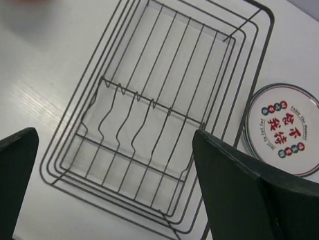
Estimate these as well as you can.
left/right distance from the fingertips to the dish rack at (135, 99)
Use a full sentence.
Lining my fingers up with the dish rack at (135, 99) takes a sideways move of 2.6 cm right.

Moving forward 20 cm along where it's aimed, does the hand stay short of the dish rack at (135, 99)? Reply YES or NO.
YES.

